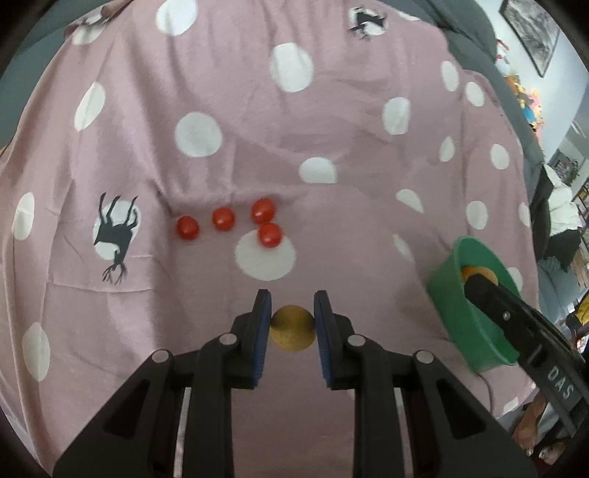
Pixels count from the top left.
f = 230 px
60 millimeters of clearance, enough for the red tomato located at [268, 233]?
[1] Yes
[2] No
1
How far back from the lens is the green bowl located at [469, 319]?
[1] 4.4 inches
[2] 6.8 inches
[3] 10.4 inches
2
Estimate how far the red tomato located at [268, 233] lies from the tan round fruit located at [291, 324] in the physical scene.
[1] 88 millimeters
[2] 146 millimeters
2
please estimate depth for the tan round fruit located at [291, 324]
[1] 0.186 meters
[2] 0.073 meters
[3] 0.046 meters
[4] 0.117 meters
4
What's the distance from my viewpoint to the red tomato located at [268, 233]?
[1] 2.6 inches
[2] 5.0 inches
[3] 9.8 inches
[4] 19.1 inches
3
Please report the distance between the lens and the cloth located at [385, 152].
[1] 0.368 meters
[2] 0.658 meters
1
